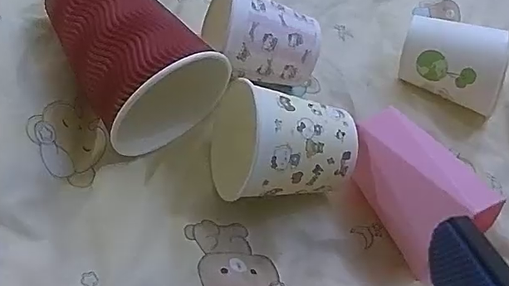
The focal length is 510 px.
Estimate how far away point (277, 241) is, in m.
0.285
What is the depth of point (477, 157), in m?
0.338
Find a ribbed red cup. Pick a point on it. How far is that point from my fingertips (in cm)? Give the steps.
Where the fingertips would meet: pixel (209, 204), depth ≈ 13.1 cm
Ribbed red cup: pixel (149, 76), depth ≈ 27.6 cm
Forward = object depth - fingertip depth = 27.6 - 13.1 = 14.5 cm
Right of the fingertips ≈ -3.3 cm
Down from the fingertips ≈ -3.2 cm
Distance = √(forward² + right² + down²) = √(14.5² + (-3.3)² + (-3.2)²) = 15.2 cm
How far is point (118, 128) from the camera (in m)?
0.284
